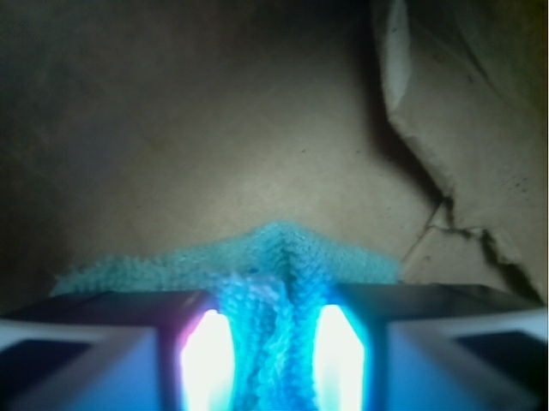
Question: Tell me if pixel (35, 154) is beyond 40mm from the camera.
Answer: yep

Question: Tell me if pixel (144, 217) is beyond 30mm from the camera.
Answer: yep

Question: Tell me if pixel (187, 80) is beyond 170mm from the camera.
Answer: nope

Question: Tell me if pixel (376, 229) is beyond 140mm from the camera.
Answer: nope

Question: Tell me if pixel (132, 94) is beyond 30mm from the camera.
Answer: yep

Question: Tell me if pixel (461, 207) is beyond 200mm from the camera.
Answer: nope

